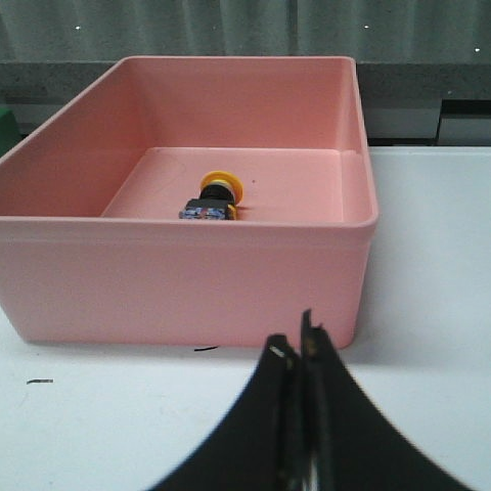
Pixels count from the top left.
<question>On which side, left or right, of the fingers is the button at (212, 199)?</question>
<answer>For alignment with the button at (212, 199), the direction of travel is left.</answer>
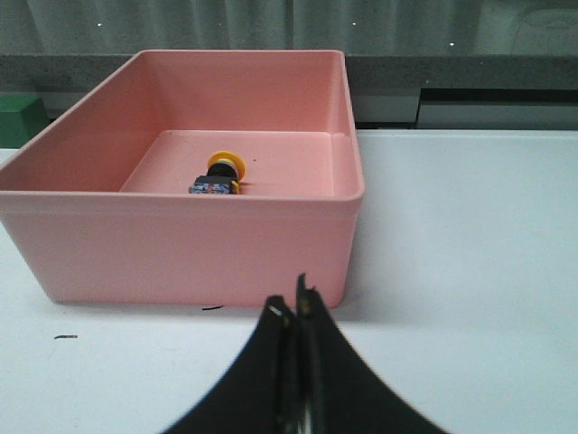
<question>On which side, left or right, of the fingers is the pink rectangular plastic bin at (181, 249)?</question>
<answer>For alignment with the pink rectangular plastic bin at (181, 249), the direction of travel is left.</answer>
